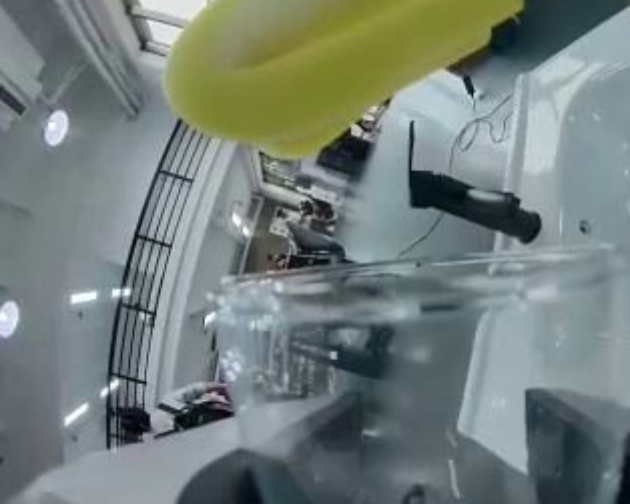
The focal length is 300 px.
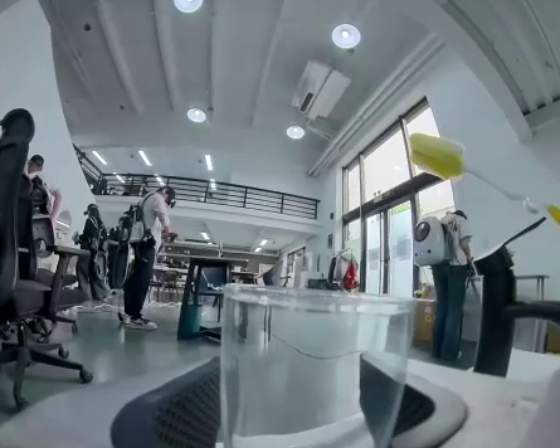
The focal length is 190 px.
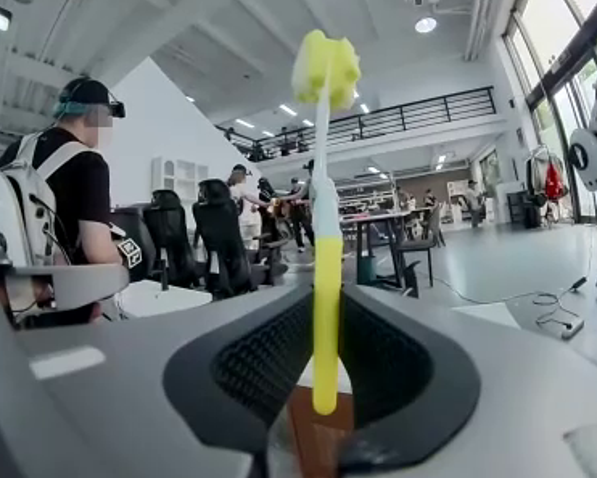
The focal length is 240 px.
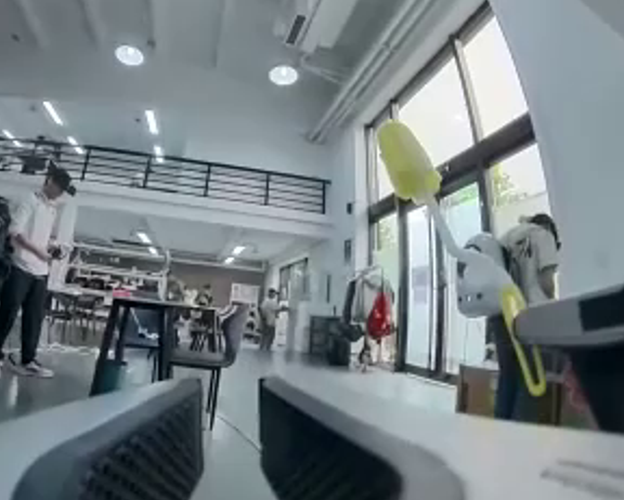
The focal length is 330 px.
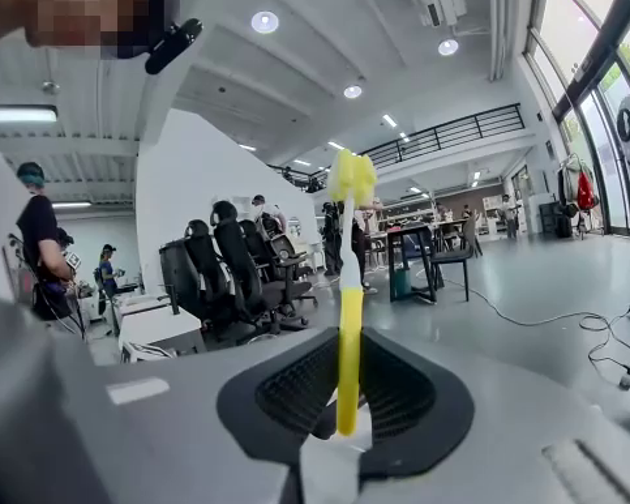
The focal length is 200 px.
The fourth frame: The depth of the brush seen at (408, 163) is 0.32 m.
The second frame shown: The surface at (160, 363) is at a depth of 0.91 m.
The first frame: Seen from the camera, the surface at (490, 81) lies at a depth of 1.51 m.
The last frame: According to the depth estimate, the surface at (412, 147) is 5.01 m from the camera.
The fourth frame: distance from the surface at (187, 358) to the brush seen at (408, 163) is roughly 1.95 m
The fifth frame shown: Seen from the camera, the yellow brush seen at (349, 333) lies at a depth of 0.11 m.
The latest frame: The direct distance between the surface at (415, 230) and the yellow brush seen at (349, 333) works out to 1.80 m.
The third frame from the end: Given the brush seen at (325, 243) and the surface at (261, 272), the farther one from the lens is the surface at (261, 272).
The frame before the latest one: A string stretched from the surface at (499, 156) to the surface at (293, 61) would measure 4.11 m.
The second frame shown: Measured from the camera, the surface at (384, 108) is 3.70 m away.
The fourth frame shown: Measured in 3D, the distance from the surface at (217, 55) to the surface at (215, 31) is 0.53 m.
